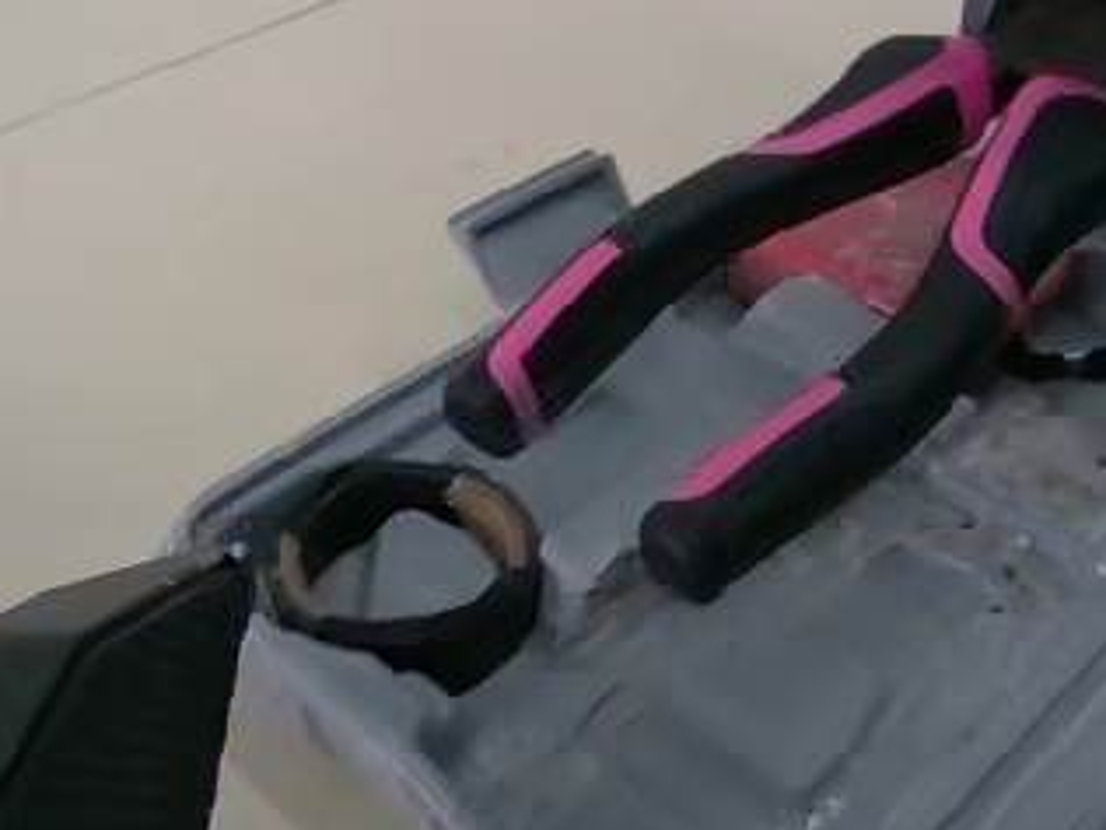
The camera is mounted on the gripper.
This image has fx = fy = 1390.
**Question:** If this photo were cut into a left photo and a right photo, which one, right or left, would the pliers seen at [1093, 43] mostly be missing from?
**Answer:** left

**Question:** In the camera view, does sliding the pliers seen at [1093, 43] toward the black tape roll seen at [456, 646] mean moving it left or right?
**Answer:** left

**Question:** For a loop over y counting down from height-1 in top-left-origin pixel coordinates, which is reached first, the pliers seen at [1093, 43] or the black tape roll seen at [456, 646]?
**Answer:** the black tape roll

